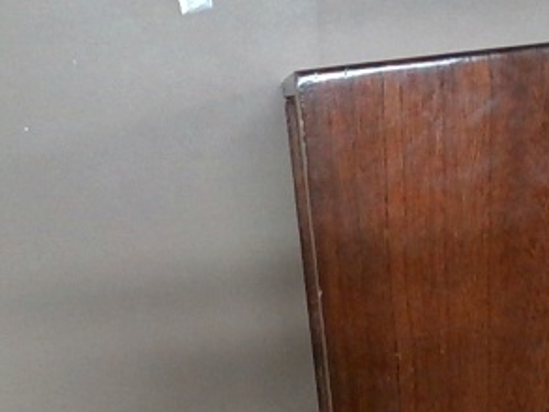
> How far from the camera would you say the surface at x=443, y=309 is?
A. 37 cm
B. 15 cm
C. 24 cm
A. 37 cm
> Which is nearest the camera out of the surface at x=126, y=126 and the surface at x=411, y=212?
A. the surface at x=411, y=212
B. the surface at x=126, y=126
A. the surface at x=411, y=212
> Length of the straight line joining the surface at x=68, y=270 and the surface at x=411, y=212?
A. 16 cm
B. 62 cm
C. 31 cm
C. 31 cm
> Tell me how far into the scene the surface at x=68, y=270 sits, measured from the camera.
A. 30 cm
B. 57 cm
B. 57 cm
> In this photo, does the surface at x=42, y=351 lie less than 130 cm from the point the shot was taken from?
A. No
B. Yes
B. Yes
